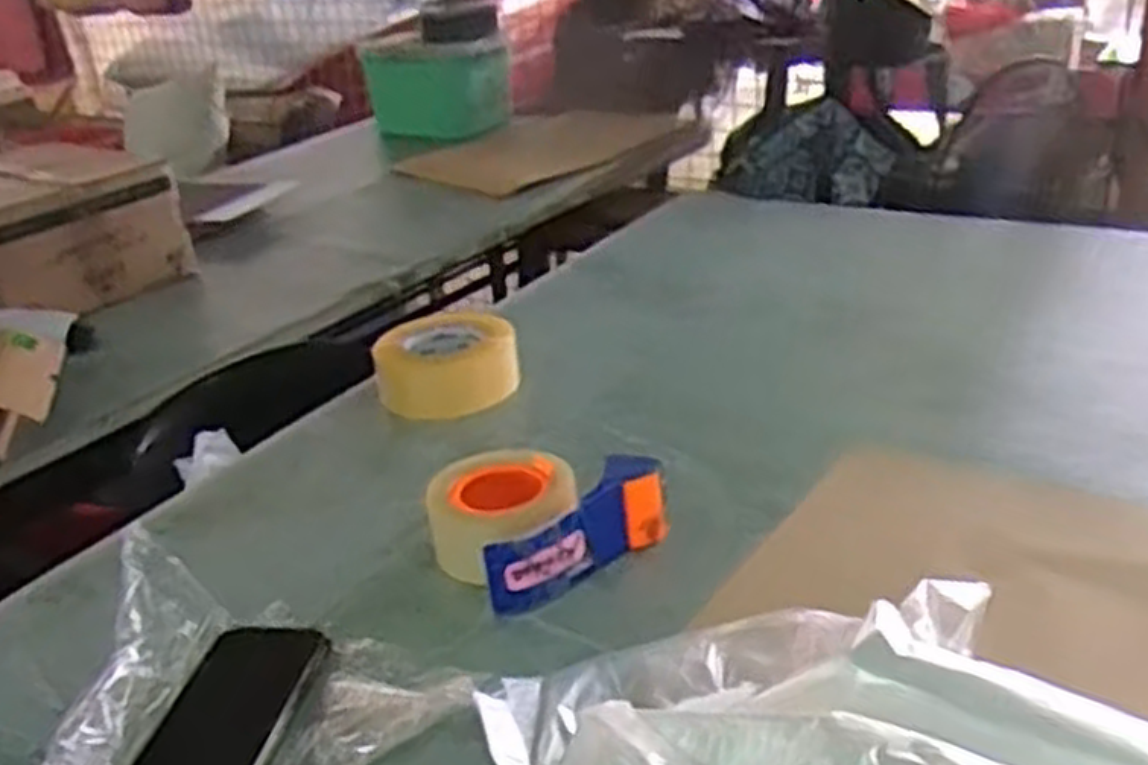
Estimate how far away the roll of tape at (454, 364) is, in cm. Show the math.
Edges: (372, 365), (520, 365)
Actual span ~ 14.0 cm
Apparent span = 520 - 372 = 148 px
Focal length ~ 1110 px
Depth = focal length * actual span / apparent span = 1110 * 14.0 / 148 = 105.0 cm
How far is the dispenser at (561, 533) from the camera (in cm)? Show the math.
Edges: (428, 525), (668, 525)
Actual span ~ 17.3 cm
Apparent span = 668 - 428 = 240 px
Depth = focal length * actual span / apparent span = 1110 * 17.3 / 240 = 80.0 cm
